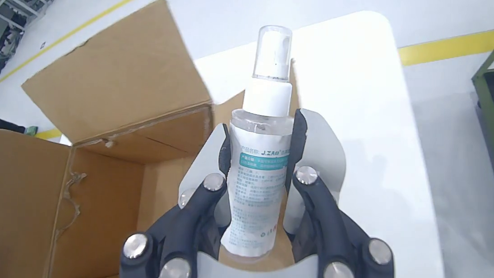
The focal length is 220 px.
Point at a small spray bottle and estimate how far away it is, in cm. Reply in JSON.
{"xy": [261, 127], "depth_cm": 11.7}
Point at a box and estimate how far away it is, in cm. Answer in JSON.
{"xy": [129, 96], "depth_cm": 28.7}
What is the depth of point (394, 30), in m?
0.993
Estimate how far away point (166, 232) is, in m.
0.076
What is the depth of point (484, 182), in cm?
69.4
